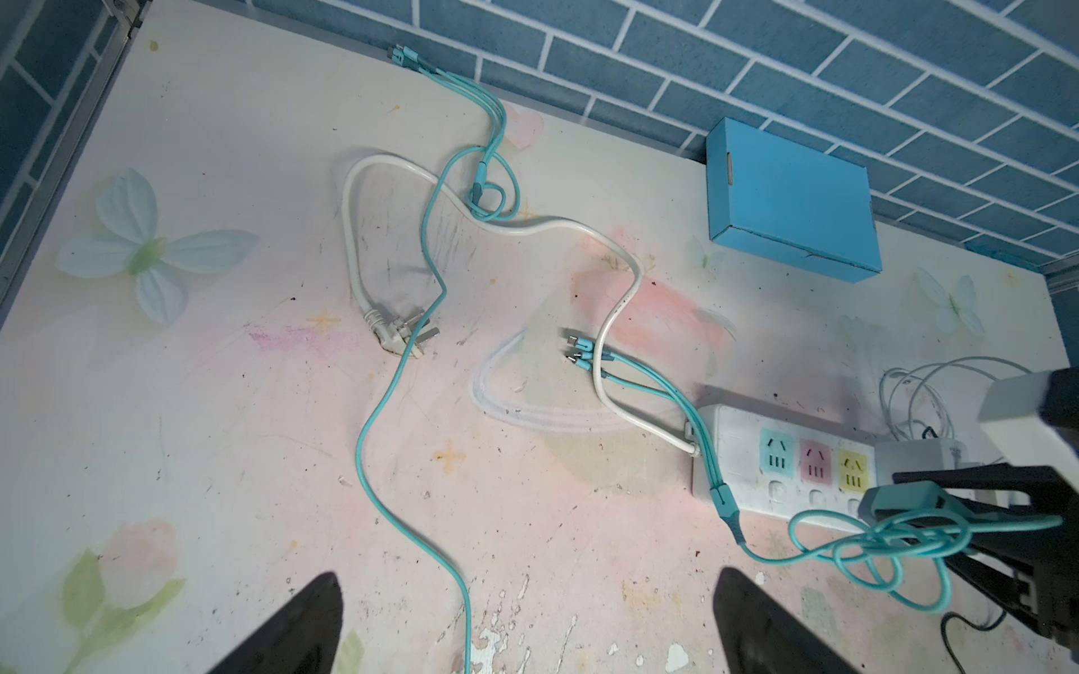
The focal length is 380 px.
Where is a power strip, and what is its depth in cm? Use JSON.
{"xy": [792, 469], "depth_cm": 32.2}
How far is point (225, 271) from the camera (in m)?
0.276
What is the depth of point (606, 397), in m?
0.320
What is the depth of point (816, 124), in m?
0.400
